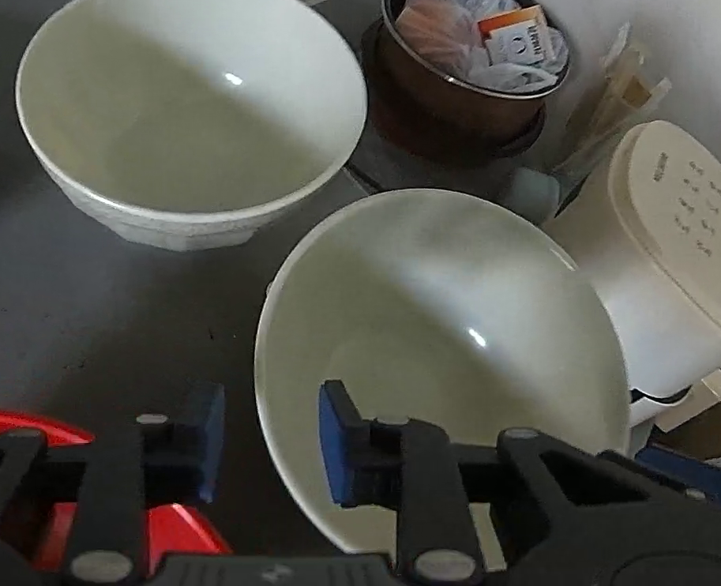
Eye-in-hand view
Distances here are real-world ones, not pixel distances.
Input: Straight-line distance, the point at 2,27 to the point at 163,150? Roughly is fine.
Output: The estimated distance from the point at 163,150 to the point at 2,27 is 6 inches.
Input: Tell which is farther away: the point at 519,9 or the point at 174,488.
Output: Comparing how far the point at 519,9 and the point at 174,488 are from the camera, the farther is the point at 519,9.
Input: What's the camera depth reading for the point at 530,351? Roughly is fine.
Output: The z-distance from the camera to the point at 530,351 is 10 inches.
Input: Find the distance between the point at 351,486 and the camera. Roughly is fine.
Output: The point at 351,486 is at a depth of 4 inches.
Input: How much distance separates the camera from the point at 388,170? Roughly is fine.
Output: The camera is separated from the point at 388,170 by 26 inches.
Input: Looking at this photo, what's the depth of the point at 2,27? Roughly is fine.
Output: From where the picture was taken, the point at 2,27 is about 12 inches away.
Input: I'd like to know the distance between the point at 519,9 and the point at 351,486. Roughly is fine.
Output: Measured in 3D, the distance from the point at 519,9 to the point at 351,486 is 28 inches.
